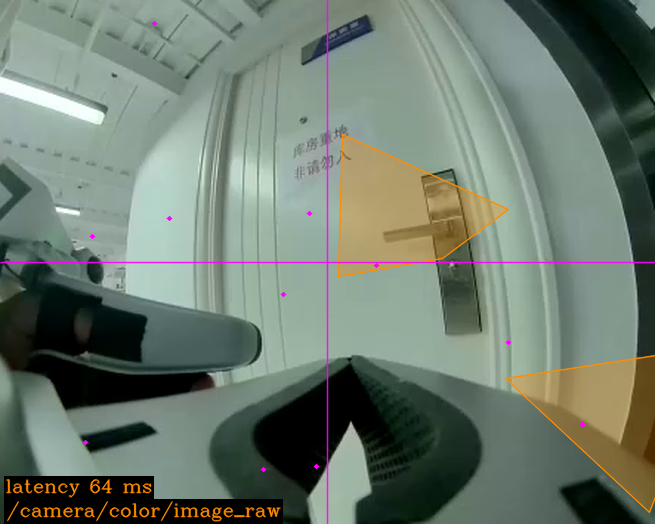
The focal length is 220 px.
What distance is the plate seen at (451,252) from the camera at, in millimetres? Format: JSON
{"estimate_mm": 387}
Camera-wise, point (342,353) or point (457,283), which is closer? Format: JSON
{"estimate": "point (457,283)"}
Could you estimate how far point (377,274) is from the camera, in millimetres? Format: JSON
{"estimate_mm": 479}
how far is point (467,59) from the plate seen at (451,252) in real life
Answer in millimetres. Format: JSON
{"estimate_mm": 435}
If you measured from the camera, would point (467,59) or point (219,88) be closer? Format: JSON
{"estimate": "point (467,59)"}
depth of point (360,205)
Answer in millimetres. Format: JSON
{"estimate_mm": 513}
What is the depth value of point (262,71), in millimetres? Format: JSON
{"estimate_mm": 809}
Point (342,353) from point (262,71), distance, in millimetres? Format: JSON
{"estimate_mm": 1159}
